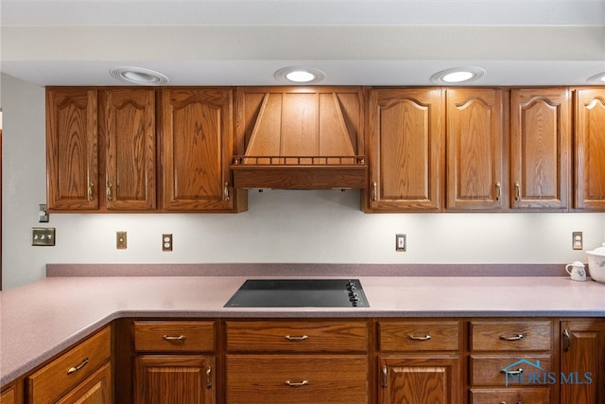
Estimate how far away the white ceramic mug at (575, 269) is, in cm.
196.3
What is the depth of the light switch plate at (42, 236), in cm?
208.8
